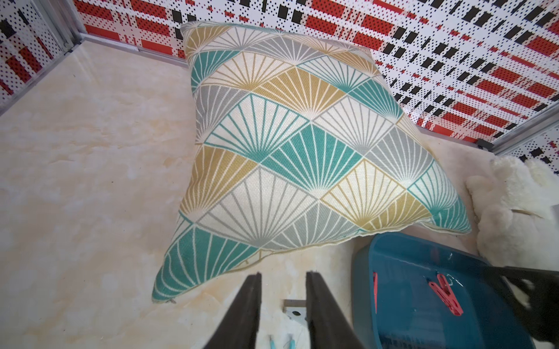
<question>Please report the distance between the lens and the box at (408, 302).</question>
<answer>31.2 cm</answer>
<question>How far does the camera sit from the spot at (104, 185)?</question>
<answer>28.8 cm</answer>
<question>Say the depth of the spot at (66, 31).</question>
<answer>40.8 cm</answer>
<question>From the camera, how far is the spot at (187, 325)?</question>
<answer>23.5 cm</answer>
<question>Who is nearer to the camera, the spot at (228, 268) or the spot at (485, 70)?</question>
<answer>the spot at (228, 268)</answer>
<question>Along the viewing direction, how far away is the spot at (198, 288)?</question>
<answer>25.5 cm</answer>
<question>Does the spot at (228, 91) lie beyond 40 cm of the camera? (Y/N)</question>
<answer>N</answer>
